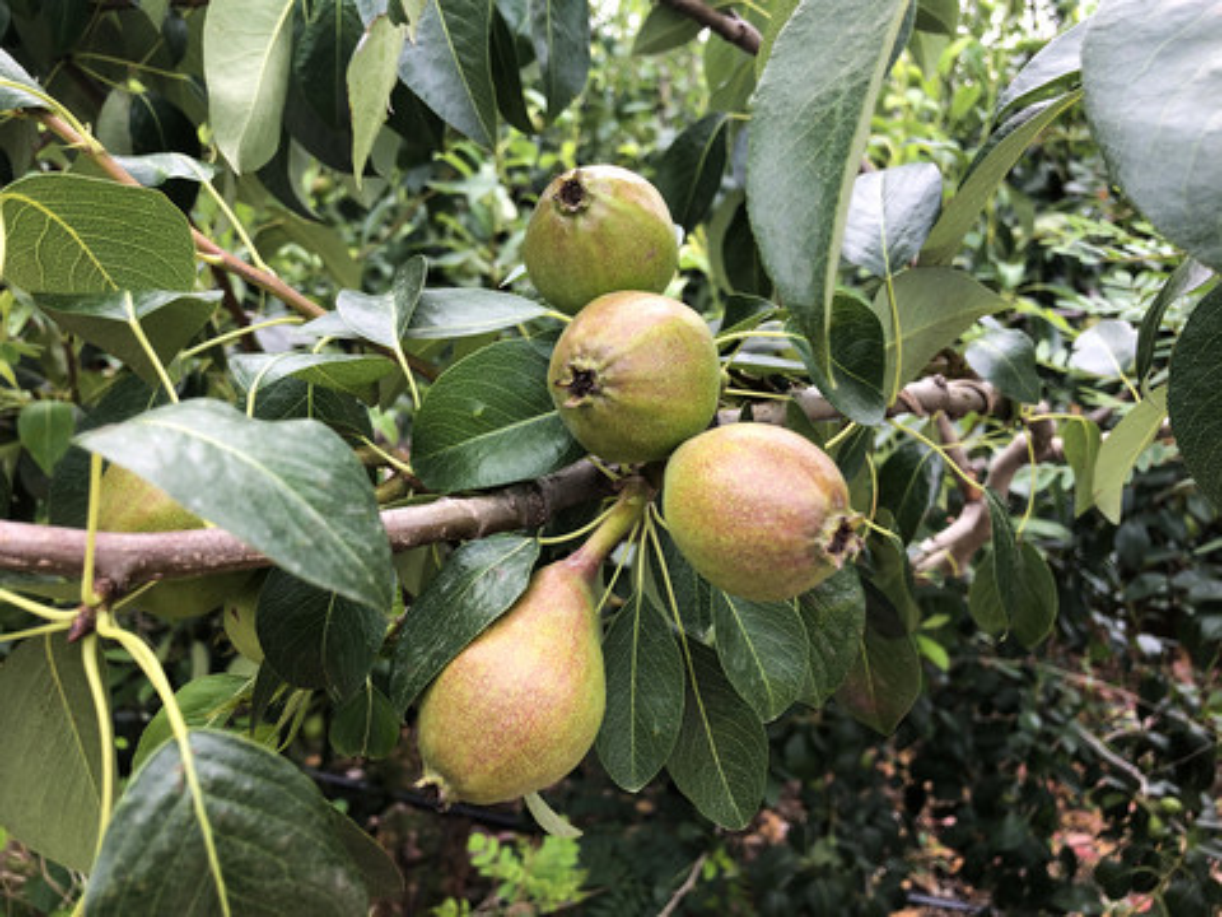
How long does the fruit cluster measure from end to end, in mm?
=> Roughly 144 mm.
What is the direct line distance between the fruit cluster located at column 627, row 416 and the green leaf located at column 263, row 490, in mm?
=> Roughly 95 mm.
